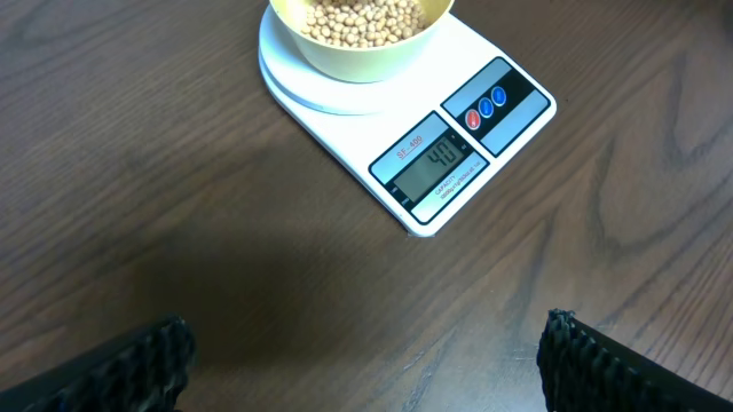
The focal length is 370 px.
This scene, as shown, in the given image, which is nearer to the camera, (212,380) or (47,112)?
(212,380)

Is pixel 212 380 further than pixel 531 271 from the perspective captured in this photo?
No

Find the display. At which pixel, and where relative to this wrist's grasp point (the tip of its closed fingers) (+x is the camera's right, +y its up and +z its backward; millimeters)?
(438, 157), offset (48, 68, -159)

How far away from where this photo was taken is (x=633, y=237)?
0.824 feet

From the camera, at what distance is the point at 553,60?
30.8 centimetres

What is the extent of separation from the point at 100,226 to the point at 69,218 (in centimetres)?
2.4

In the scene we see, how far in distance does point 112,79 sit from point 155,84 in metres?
0.037

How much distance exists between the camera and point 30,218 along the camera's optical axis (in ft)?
0.850

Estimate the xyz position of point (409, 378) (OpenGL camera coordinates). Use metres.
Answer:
(0.024, -0.102, -0.219)

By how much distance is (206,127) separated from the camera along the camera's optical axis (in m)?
0.286

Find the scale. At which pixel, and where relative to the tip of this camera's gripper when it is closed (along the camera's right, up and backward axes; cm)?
(345, 109), offset (-1.5, 10.0, -15.9)

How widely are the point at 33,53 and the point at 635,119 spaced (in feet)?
1.634

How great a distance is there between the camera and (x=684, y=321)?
0.758 ft

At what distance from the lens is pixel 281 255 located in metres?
0.248

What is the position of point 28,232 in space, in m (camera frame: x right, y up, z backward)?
(-0.236, -0.018, -0.255)

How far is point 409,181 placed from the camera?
9.75 inches

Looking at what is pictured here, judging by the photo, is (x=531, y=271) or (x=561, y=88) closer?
(x=531, y=271)

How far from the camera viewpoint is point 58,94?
0.980 ft

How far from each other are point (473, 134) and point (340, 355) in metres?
0.171
